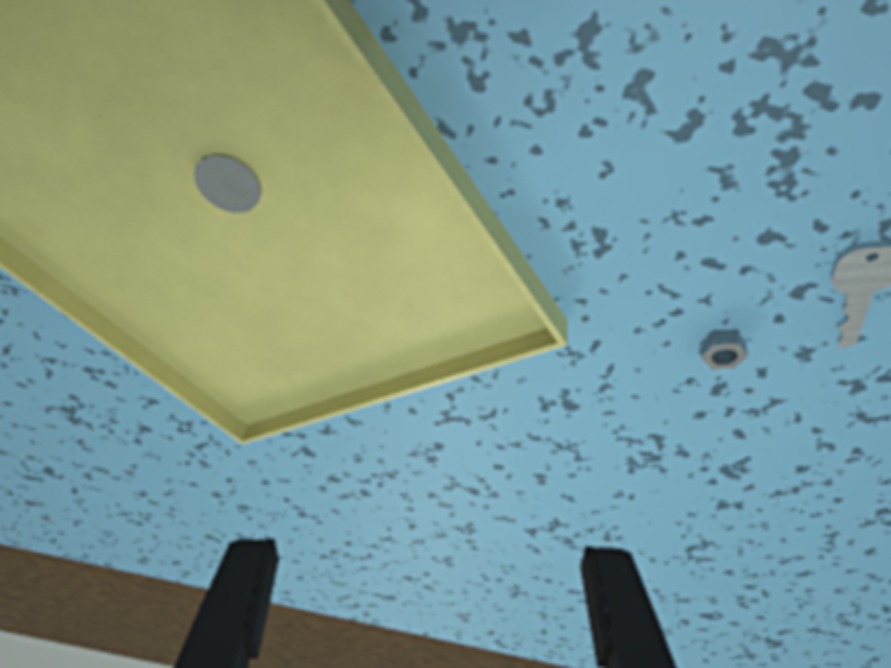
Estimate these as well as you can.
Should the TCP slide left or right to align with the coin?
left
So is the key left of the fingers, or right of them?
right
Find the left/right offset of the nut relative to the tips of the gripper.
right by 12.5 cm
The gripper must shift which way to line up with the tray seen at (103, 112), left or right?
left
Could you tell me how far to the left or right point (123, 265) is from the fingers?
left by 14.0 cm
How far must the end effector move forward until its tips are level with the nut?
17.2 cm
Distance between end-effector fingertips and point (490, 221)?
16.9 cm
